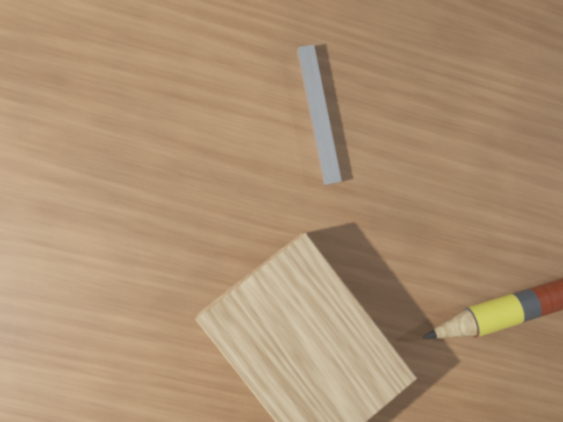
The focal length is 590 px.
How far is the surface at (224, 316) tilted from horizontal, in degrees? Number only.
0
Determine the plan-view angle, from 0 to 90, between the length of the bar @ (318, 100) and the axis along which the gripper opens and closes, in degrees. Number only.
80
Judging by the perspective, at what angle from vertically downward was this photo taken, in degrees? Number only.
6
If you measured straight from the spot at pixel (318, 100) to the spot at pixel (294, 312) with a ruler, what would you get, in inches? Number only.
5
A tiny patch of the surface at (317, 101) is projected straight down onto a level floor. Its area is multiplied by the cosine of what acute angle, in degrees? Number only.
0
